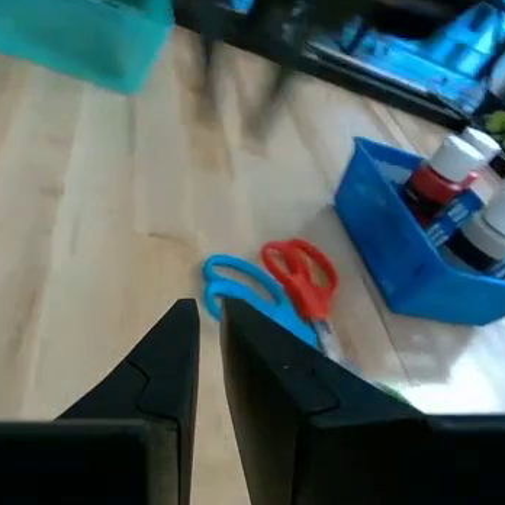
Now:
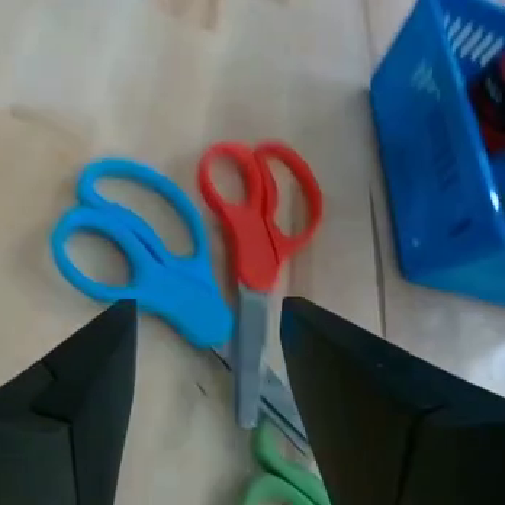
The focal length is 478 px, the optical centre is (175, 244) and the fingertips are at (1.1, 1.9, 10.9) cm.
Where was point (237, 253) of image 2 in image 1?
[302, 301]
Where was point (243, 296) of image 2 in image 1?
[314, 323]
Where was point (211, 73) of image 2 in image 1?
[243, 203]
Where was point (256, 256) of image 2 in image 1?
[312, 301]
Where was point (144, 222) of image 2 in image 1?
[247, 288]
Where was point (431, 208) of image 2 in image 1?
[397, 263]
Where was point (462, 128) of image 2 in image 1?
[404, 215]
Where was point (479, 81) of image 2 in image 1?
[403, 191]
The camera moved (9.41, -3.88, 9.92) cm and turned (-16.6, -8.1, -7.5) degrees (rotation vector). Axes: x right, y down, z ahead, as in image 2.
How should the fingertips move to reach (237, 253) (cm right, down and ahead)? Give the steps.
Same point in image 1: (302, 301)
Lens distortion: small
Without the rotation = (302, 301) rotated by (16.6, 8.1, 7.5) degrees = (379, 183)
Disparity in x = 379 - 237 = 142 px
Pixels from centre = 379 - 175 = 204 px
Depth = (focal length * move right - pixels from centre * move ahead) / disparity = (478 * 9.41 - 204 * 9.92) / 142 = (4497.98 - 2023.68) / 142 = 2474.3 / 142 = 17.4 cm
Right of the camera = (x - centre x) * depth / focal length = (237 - 175) * 17.4 / 478 = 2.3 cm
Down from the camera = (y - centre y) * depth / focal length = (253 - 244) * 17.4 / 478 = 0.3 cm
Offset = (right, down, depth) - fingertips = (2.3, 0.3, 17.4) - (1.1, 1.9, 10.9) = (1.2, -1.6, 6.5) cm
Between the fingers? no
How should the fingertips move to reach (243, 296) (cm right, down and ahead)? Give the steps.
Same point in image 1: (314, 323)
Lens distortion: small
Without the rotation = (314, 323) rotated by (16.6, 8.1, 7.5) degrees = (386, 207)
Disparity in x = 386 - 243 = 143 px
Pixels from centre = 386 - 175 = 211 px
Depth = (focal length * move right - pixels from centre * move ahead) / disparity = (478 * 9.41 - 211 * 9.92) / 143 = (4497.98 - 2093.12) / 143 = 2404.86 / 143 = 16.8 cm
Right of the camera = (x - centre x) * depth / focal length = (243 - 175) * 16.8 / 478 = 2.4 cm
Down from the camera = (y - centre y) * depth / focal length = (296 - 244) * 16.8 / 478 = 1.8 cm
Offset = (right, down, depth) - fingertips = (2.4, 1.8, 16.8) - (1.1, 1.9, 10.9) = (1.3, -0.1, 5.9) cm
Between the fingers? no
